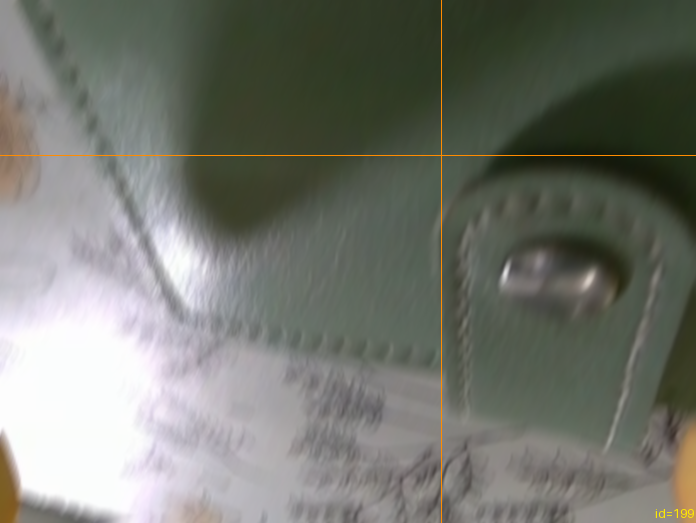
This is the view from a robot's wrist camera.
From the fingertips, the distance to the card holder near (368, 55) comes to 0.06 m.
